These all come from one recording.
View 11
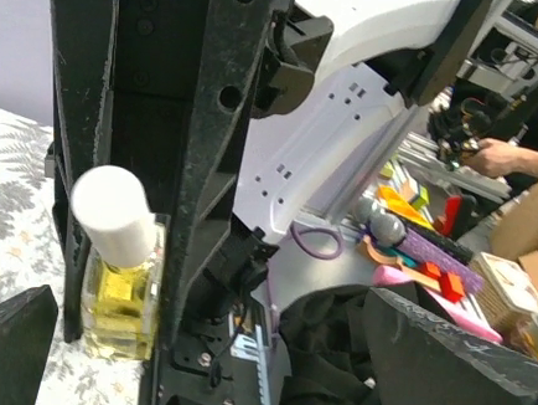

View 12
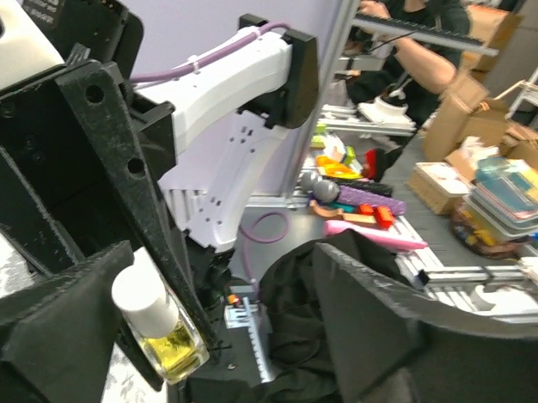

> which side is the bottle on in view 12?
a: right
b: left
b
